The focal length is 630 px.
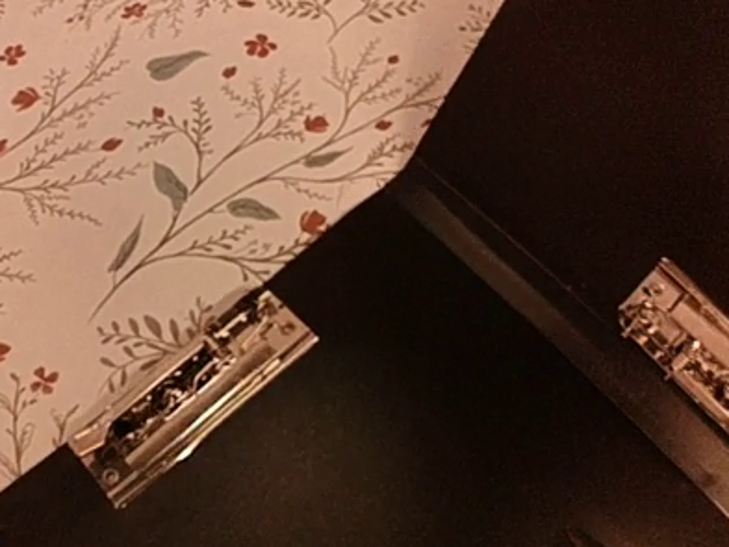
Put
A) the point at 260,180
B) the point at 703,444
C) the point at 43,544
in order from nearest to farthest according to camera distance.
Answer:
the point at 43,544 < the point at 703,444 < the point at 260,180

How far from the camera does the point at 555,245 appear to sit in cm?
25.8

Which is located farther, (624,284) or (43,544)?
(624,284)

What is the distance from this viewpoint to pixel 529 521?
0.214 meters

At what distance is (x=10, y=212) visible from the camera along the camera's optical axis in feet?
0.839

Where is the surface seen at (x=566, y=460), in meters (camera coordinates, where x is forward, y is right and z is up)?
(0.224, 0.077, -0.070)

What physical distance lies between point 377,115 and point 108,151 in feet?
0.420

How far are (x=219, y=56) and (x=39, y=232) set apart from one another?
128 millimetres

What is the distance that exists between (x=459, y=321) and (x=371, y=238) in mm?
50

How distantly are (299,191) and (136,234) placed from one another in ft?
0.238

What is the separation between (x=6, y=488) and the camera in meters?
0.203

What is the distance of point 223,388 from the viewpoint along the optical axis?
0.228 metres

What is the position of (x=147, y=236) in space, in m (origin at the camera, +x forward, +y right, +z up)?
(0.256, -0.091, 0.016)

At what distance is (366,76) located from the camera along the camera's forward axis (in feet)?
0.994

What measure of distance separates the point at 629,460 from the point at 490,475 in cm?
5.8

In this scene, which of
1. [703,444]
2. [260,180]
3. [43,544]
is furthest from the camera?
[260,180]

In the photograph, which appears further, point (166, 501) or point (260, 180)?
point (260, 180)

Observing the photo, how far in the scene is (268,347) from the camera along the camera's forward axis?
0.237m

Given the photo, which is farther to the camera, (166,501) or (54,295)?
(54,295)

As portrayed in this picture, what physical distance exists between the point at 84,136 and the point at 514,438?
234 mm

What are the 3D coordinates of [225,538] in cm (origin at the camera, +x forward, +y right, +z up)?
(20.4, -4.6, -9.3)

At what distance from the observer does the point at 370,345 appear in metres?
0.240

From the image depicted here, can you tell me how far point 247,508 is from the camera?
21.0 cm
